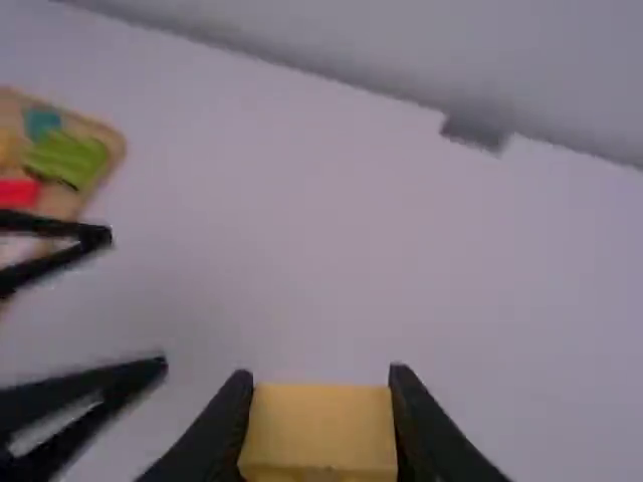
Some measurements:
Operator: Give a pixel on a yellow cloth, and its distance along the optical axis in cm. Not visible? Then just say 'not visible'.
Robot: not visible
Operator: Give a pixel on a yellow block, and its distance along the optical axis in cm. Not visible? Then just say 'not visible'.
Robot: (322, 426), 8cm
